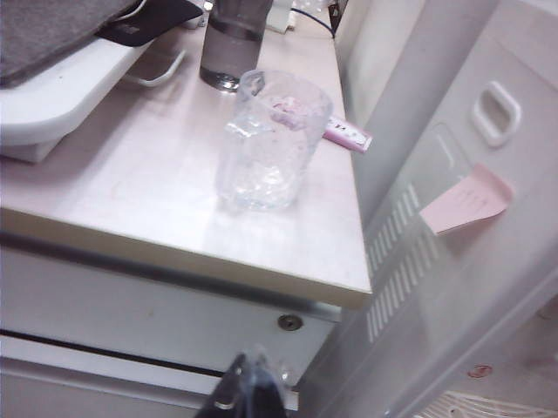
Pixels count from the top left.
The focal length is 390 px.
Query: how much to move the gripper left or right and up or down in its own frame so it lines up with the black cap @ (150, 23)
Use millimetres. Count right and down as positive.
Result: -143, -47
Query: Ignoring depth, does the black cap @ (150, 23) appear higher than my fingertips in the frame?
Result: yes
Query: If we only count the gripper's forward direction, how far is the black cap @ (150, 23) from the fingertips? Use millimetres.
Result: 411
